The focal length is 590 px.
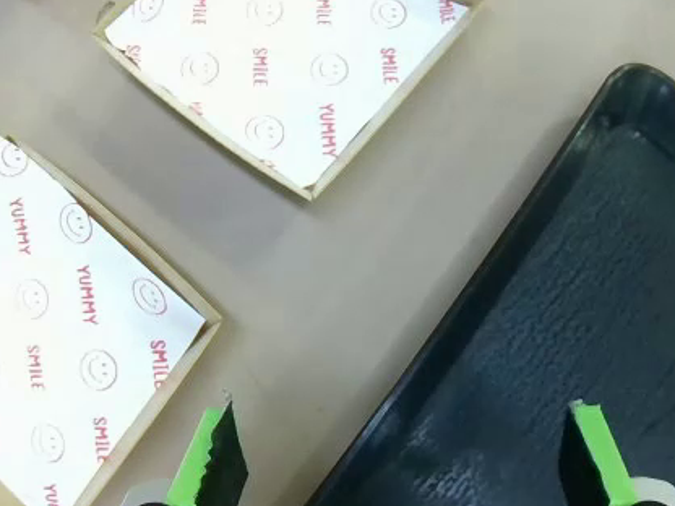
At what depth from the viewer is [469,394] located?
242mm

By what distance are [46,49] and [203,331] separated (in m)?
0.167

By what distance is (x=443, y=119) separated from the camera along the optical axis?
26.6cm

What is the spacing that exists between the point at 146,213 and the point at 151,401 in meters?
0.082

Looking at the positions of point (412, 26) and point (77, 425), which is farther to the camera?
point (412, 26)

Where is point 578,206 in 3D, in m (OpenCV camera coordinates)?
(0.113, -0.022, 0.259)

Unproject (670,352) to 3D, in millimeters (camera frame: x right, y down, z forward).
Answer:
(159, 48, 248)

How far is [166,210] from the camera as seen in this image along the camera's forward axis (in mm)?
254

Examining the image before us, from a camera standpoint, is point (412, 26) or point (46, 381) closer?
point (46, 381)

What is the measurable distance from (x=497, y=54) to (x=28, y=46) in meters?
0.241

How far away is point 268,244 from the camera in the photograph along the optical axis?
0.253 m

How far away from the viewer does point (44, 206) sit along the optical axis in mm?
236

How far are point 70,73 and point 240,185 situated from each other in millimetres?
108

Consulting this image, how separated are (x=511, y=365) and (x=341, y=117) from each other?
0.134m

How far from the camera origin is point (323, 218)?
0.256 m

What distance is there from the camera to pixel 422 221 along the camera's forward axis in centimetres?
25.8

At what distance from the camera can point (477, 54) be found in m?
0.274

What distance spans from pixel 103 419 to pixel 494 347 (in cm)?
17.3

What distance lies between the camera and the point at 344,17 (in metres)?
0.272

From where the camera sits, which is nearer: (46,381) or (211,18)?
(46,381)

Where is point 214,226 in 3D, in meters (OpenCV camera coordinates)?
(-0.054, -0.012, 0.254)
